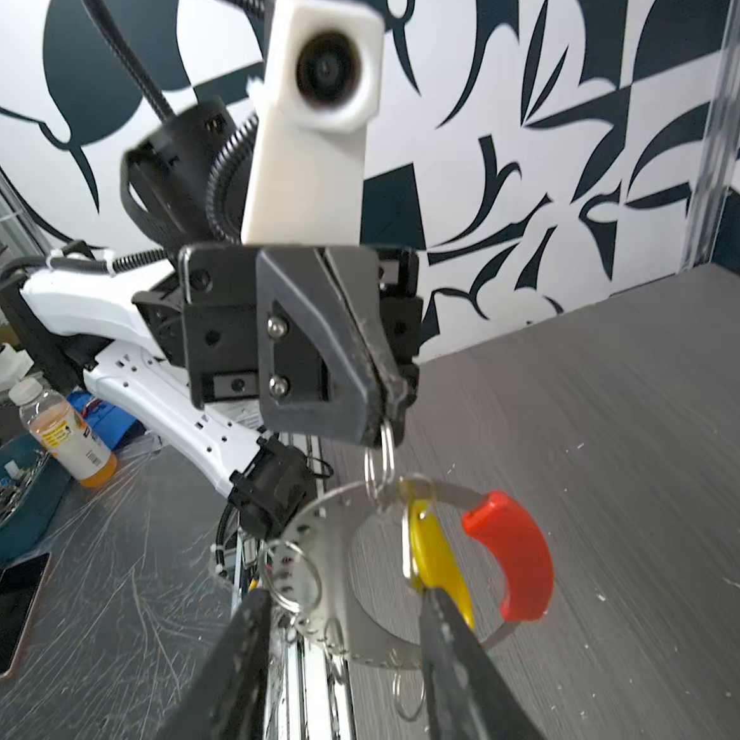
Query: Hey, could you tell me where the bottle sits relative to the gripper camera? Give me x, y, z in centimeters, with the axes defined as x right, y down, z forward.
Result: (-45.6, 8.0, 66.2)
